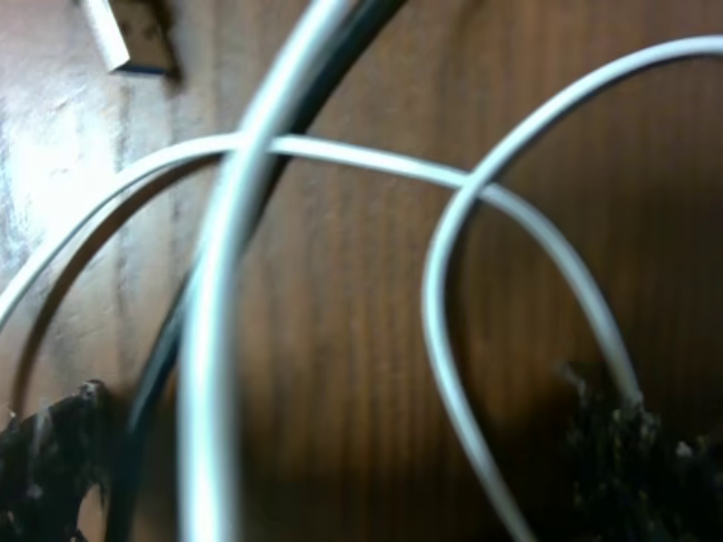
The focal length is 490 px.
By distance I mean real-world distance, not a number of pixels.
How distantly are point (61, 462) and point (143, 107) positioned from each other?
0.222 feet

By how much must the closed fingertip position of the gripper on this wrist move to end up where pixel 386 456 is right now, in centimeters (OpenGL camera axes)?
(1.3, -0.3, -0.5)

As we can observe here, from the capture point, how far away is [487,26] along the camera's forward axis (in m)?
0.089

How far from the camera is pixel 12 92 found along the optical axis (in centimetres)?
8.6

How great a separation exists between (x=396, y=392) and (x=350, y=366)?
11 millimetres

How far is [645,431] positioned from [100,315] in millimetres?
105

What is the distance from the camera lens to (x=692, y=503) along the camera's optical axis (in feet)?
0.222

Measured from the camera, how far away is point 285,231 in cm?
9.2

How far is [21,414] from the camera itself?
94 mm

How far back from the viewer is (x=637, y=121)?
0.306 ft

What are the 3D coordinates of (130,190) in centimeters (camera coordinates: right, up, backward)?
(-4.4, 1.5, -8.9)

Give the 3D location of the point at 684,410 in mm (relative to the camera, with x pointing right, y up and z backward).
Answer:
(64, -28, -102)

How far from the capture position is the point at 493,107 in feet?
0.300

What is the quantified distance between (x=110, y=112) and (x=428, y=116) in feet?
0.194

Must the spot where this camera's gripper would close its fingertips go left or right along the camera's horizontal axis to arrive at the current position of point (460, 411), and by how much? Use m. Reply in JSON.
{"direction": "right", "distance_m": 0.027}

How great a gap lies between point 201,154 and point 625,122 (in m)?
0.079

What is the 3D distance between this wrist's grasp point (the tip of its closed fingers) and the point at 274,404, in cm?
1.2

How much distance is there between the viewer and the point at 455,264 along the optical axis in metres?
0.095

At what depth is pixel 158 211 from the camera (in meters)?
0.090

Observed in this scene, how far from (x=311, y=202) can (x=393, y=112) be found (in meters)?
0.022

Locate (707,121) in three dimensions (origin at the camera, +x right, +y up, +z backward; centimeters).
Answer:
(6.3, 2.8, -9.4)

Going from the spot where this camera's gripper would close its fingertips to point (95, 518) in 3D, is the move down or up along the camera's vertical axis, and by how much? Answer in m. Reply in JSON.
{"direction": "down", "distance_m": 0.018}
